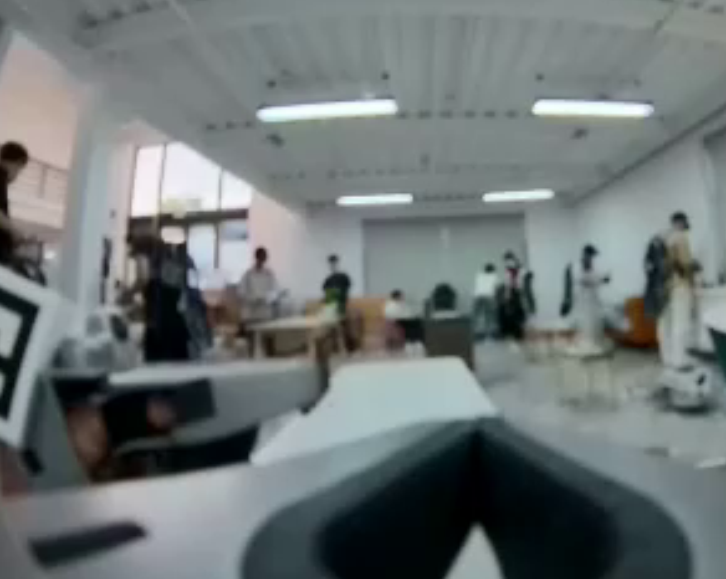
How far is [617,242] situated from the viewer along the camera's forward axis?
5.067 meters

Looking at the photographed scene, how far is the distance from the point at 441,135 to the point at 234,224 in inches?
189.41

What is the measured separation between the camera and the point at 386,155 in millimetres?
5013

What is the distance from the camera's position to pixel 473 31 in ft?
7.590

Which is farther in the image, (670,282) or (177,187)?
(177,187)

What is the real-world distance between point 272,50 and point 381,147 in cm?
224.5

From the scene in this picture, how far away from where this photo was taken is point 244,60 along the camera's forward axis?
2.879 meters

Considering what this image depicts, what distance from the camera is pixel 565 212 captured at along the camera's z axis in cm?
571.3

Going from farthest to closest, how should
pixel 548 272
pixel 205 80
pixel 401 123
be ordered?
pixel 548 272
pixel 401 123
pixel 205 80

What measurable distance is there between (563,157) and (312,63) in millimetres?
3947

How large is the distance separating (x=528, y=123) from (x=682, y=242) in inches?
86.04

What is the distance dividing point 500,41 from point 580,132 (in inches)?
61.87

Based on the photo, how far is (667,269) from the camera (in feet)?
9.356

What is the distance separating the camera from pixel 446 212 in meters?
6.405

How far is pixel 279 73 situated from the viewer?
307.4cm

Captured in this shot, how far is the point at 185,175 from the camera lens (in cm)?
801.0

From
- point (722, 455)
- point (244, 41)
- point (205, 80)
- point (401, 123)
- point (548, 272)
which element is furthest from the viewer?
point (548, 272)

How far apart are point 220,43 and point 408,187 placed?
3.717 m

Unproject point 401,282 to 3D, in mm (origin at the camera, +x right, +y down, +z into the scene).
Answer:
(664, -126, 6586)

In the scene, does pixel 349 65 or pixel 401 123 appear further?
pixel 401 123

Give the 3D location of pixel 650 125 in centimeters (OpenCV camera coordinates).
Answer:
(338.9, -197.5, 331.0)

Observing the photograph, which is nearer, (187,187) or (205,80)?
(205,80)

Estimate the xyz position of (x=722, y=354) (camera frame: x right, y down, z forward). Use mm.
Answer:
(2228, 513, 1671)
